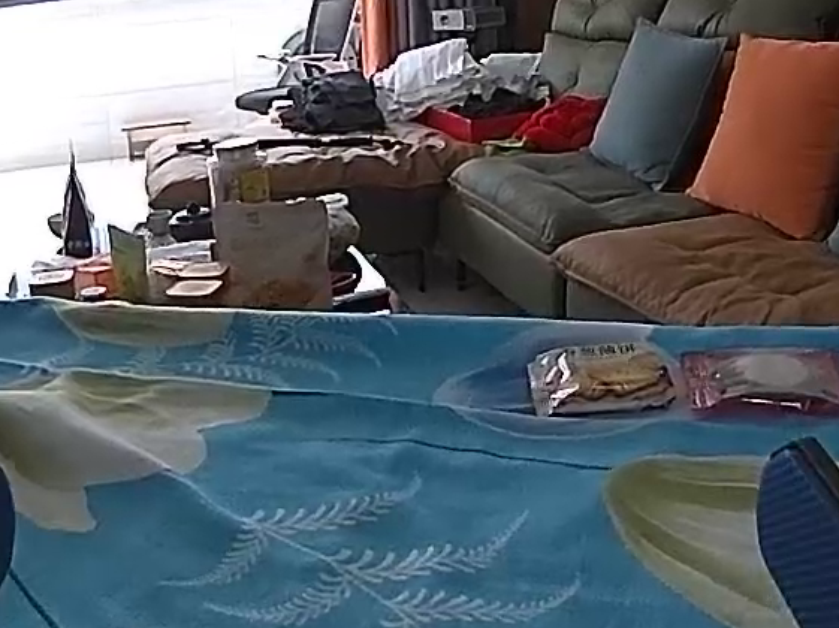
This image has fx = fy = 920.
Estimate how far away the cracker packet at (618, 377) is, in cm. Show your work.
Actual span ~ 6.6 cm
Edges: (530, 383), (670, 374)
Span in pixels = sqrt((670 - 530)**2 + (383 - 374)**2) = 140 px
Distance from the camera = focal length * actual span / span in pixels = 920 * 6.6 / 140 = 43.4 cm
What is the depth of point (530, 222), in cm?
208.5
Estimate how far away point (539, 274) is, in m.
2.03
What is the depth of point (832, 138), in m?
1.71
